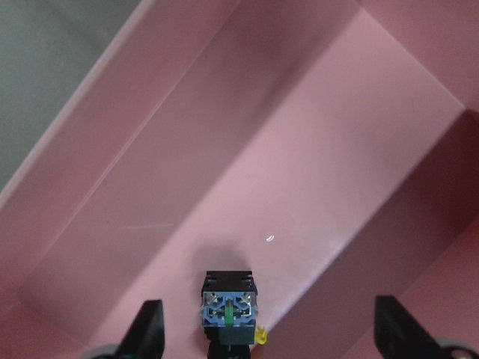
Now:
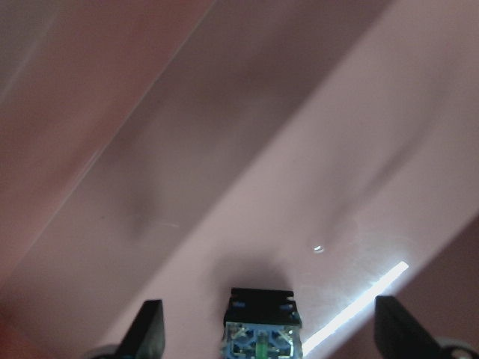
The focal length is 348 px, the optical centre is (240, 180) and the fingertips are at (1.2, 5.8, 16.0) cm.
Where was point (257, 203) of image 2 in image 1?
[223, 206]
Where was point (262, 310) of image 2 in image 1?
[229, 283]
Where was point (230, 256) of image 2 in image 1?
[205, 246]
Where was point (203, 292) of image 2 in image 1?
[186, 274]
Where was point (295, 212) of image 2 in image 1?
[251, 213]
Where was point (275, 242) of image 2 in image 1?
[238, 235]
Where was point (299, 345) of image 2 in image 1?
[255, 306]
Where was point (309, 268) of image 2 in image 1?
[263, 253]
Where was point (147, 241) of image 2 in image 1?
[142, 239]
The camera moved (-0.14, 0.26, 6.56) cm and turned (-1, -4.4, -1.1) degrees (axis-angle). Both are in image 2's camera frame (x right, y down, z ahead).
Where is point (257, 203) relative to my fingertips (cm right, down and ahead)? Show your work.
Same point in image 1: (223, 206)
Lens distortion: small
Without the rotation = (223, 206) rotated by (1, 4.4, 1.1) degrees = (249, 200)
Shift in x = 249 - 257 = -8 px, too small to triangulate
Depth: about 17.1 cm
Right of the camera = (x - centre x) * depth / focal length = (257 - 240) * 17.1 / 348 = 0.8 cm
Down from the camera = (y - centre y) * depth / focal length = (203 - 180) * 17.1 / 348 = 1.1 cm
Offset = (right, down, depth) - fingertips = (0.8, 1.1, 17.1) - (1.2, 5.8, 16.0) = (-0.4, -4.7, 1.1) cm
Between the fingers? no
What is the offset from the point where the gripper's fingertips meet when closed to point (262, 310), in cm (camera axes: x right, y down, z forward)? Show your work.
Same point in image 1: (229, 283)
Lens distortion: small
Without the rotation = (229, 283) rotated by (1, 4.4, 1.1) degrees = (254, 276)
Shift in y = 276 - 310 = -34 px
Pixels from centre = 276 - 180 = 96 px
Depth = (focal length * move down - pixels from centre * move ahead) / shift = (348 * 0.26 - 96 * 6.56) / (-34) = (90.48 - 629.76) / (-34) = -539.28 / (-34) = 15.9 cm
Right of the camera = (x - centre x) * depth / focal length = (262 - 240) * 15.9 / 348 = 1.0 cm
Down from the camera = (y - centre y) * depth / focal length = (310 - 180) * 15.9 / 348 = 5.9 cm
Offset = (right, down, depth) - fingertips = (1.0, 5.9, 15.9) - (1.2, 5.8, 16.0) = (-0.2, 0.1, -0.1) cm
Between the fingers? yes
